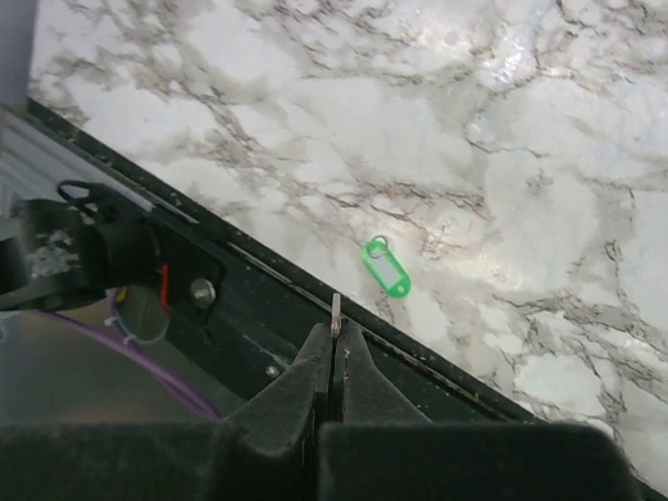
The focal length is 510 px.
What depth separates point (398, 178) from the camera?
371mm

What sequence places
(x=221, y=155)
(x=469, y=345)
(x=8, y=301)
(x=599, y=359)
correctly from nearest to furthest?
(x=599, y=359)
(x=469, y=345)
(x=8, y=301)
(x=221, y=155)

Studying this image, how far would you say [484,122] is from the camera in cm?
33.3

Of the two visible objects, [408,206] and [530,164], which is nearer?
[530,164]

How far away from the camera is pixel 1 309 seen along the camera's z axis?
393 millimetres

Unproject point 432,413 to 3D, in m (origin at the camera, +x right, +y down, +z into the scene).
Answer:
(0.076, 0.126, 0.380)

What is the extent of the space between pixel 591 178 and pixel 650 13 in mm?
95

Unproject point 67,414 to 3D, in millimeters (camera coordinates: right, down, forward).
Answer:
(-346, 213, 658)

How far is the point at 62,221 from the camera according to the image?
16.22 inches

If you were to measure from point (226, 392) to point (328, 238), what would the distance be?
199 millimetres

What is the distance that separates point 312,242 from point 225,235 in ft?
0.325

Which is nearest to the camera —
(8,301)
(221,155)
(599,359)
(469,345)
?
(599,359)

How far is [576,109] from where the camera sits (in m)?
0.302

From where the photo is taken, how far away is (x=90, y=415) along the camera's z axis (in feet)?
2.063

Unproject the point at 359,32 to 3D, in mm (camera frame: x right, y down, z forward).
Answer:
(19, -159, 373)

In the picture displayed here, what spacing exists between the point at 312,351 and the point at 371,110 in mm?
289

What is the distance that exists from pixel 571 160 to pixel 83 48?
495 mm

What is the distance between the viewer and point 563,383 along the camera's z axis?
325 mm

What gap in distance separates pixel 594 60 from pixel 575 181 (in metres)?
0.071

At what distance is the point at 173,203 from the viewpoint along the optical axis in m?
0.503

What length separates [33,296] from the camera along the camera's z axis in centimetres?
39.1

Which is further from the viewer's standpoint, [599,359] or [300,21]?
[300,21]

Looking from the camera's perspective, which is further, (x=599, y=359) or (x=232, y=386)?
(x=232, y=386)
